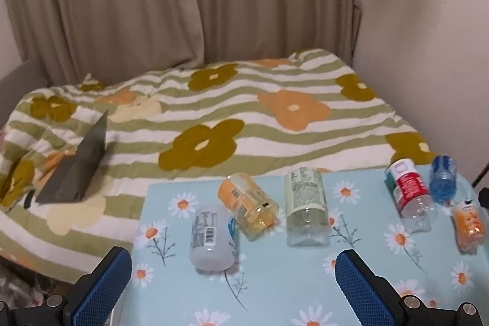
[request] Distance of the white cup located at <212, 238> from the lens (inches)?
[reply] 11.5 inches
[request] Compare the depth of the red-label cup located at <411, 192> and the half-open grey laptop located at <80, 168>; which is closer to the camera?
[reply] The red-label cup
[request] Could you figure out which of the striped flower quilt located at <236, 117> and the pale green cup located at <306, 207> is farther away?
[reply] The striped flower quilt
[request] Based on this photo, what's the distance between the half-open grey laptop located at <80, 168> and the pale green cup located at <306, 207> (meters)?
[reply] 0.656 meters
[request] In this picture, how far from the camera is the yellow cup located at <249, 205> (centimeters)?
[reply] 32.7 centimeters
